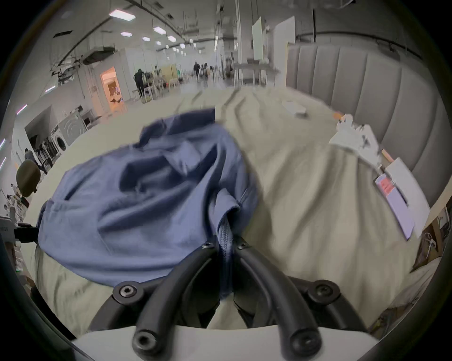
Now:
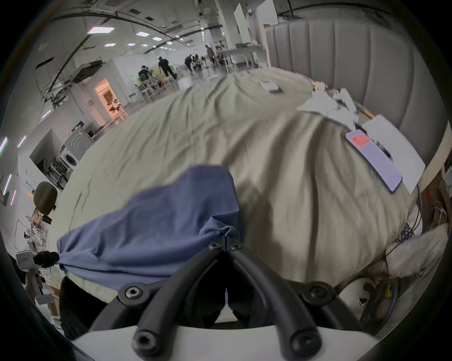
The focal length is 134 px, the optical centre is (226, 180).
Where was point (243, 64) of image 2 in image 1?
[250, 81]
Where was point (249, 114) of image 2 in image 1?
[280, 136]
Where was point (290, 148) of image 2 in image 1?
[336, 191]
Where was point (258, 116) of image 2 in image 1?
[293, 142]
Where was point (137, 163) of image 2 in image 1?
hidden
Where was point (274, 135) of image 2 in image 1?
[317, 172]
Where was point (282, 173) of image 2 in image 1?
[334, 226]
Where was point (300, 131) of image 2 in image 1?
[340, 170]
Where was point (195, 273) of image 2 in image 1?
on the gripper
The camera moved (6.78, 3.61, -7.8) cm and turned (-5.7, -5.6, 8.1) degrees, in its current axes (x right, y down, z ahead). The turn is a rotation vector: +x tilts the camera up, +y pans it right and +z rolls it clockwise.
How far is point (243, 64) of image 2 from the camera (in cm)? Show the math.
Same point in image 1: (250, 81)
Lens distortion: too large to triangulate
Depth ≈ 363.8 cm
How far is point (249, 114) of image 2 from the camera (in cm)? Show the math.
Same point in image 1: (280, 136)
Lens distortion: too large to triangulate
Depth ≈ 32.3 cm
